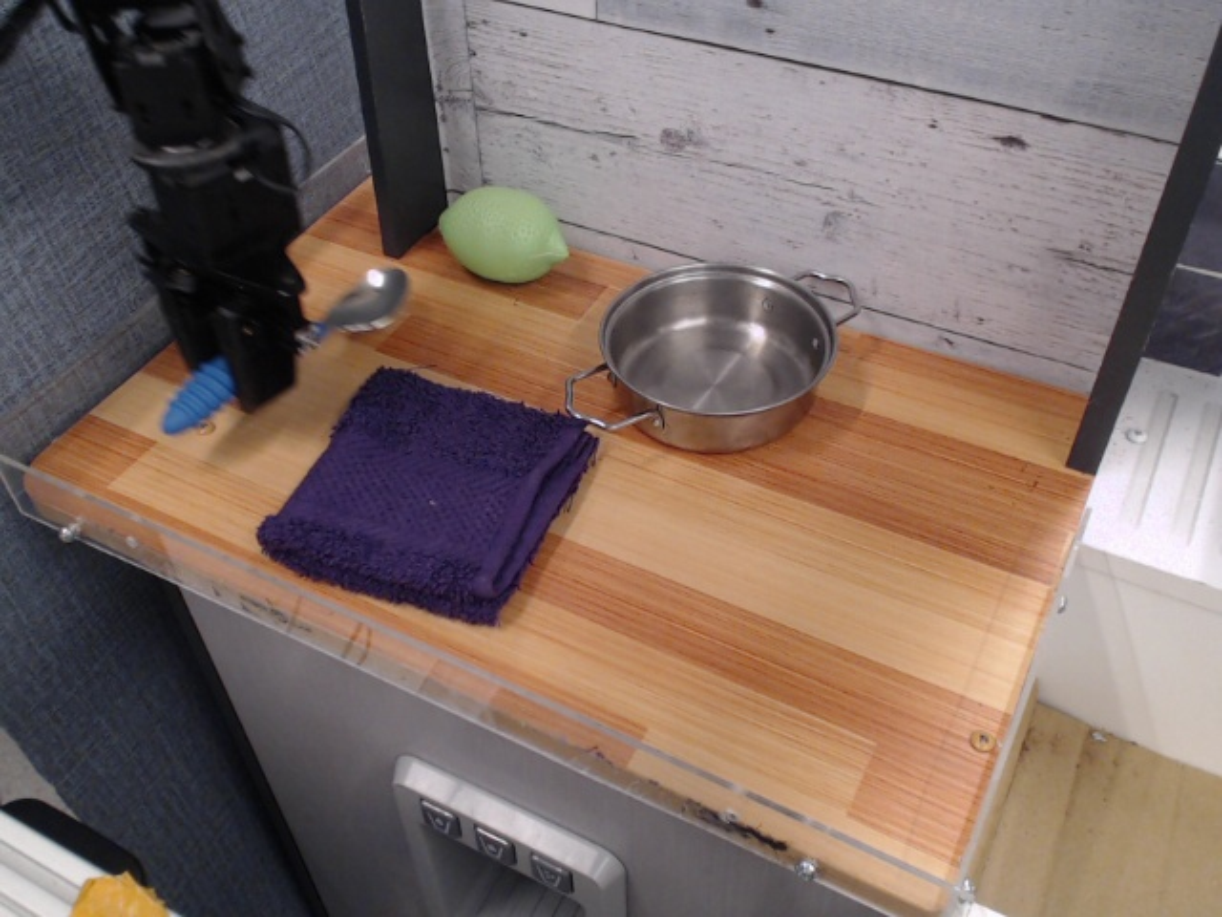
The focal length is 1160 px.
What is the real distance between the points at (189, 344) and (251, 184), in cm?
8.0
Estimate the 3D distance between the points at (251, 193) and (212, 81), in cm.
4.4
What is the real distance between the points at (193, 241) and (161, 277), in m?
0.038
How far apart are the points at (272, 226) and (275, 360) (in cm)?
5.5
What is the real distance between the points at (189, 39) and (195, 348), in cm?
13.0
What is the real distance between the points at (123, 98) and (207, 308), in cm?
9.9
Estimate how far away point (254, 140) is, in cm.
43.6
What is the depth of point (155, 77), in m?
0.402
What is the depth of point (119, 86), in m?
0.415
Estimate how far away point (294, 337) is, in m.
0.441
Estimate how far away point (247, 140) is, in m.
0.433
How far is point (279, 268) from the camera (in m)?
0.441
